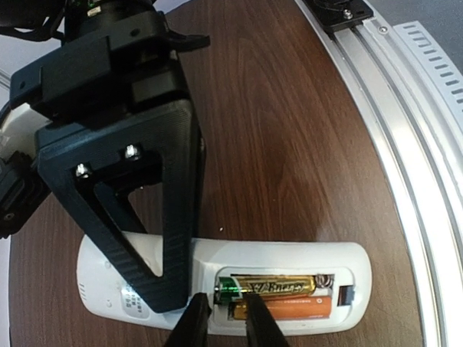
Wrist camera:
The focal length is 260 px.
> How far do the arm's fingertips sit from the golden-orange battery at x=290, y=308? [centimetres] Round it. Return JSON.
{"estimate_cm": 3}
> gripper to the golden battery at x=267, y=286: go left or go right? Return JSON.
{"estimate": "right"}
